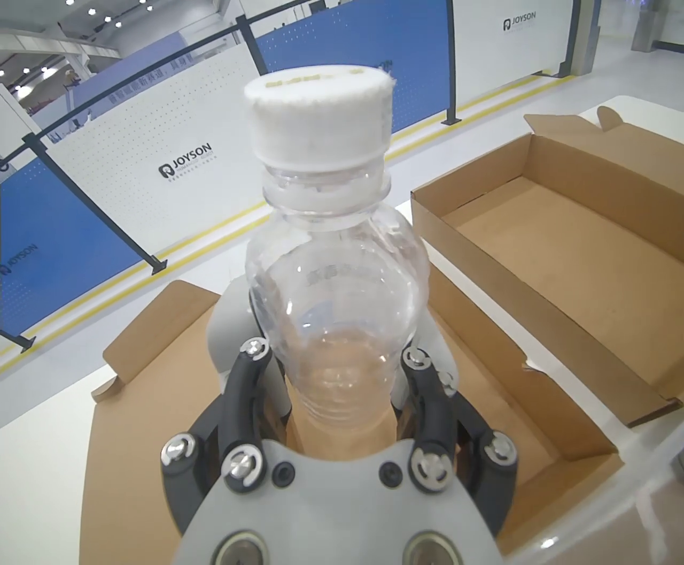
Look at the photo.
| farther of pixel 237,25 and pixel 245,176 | pixel 245,176 |
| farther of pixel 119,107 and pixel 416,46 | pixel 416,46 |
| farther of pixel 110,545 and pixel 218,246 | pixel 218,246 |
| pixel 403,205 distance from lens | 1.4 ft |
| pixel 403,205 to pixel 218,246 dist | 6.6 ft |
